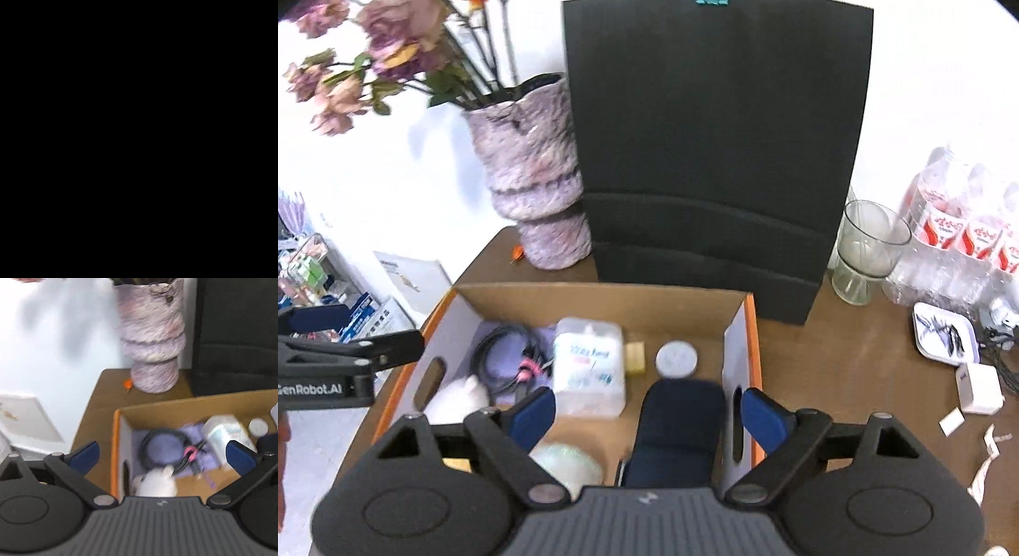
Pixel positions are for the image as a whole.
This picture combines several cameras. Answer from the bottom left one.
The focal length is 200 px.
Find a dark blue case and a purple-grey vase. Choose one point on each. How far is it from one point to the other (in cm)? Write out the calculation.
Dark blue case: at (275, 444), depth ≈ 30.0 cm
Purple-grey vase: at (153, 334), depth ≈ 32.7 cm
Offset in the image plane ≈ 28.4 cm
Depth offset = 32.7 - 30.0 = 2.7 cm
Straight-line distance = √(offset in the image plane² + depth offset²) = √(28.4² + 2.7²) = 28.5 cm
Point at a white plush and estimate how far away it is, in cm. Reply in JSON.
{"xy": [158, 484], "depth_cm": 25.0}
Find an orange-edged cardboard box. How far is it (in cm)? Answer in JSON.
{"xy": [192, 401], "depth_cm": 33.3}
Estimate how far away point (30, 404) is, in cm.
70.3
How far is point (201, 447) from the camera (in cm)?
32.5
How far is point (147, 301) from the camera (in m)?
0.287
